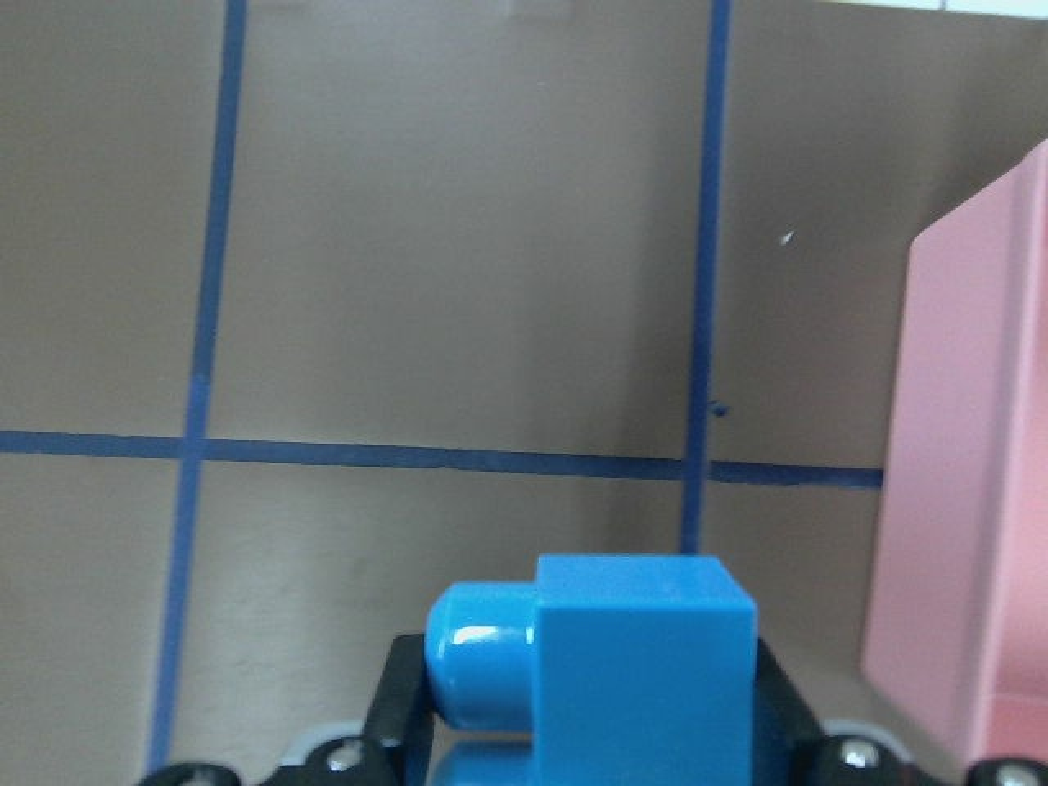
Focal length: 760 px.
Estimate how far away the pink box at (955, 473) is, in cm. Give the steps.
Real span ≈ 22.5 cm
Opposite edges: (955, 210), (955, 754)
Span in the image = 754 - 210 = 544 px
Depth = focal length × real span / span in the image = 760 × 22.5 / 544 = 31.4 cm
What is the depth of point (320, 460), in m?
0.35
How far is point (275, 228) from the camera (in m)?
0.36
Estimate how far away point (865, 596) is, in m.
0.37
